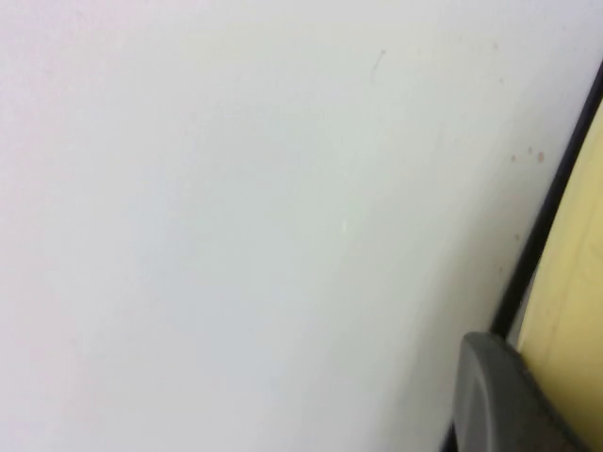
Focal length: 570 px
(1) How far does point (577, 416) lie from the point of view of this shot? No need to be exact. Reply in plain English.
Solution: 4 in or so.
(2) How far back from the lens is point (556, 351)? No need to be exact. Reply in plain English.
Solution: 4 in.
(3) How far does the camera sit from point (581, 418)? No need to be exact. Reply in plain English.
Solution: 4 in or so.
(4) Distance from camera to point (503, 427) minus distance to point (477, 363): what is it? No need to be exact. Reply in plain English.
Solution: Something like -1 in.
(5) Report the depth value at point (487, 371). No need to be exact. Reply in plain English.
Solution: 4 in, roughly.
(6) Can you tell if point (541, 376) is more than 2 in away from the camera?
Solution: Yes
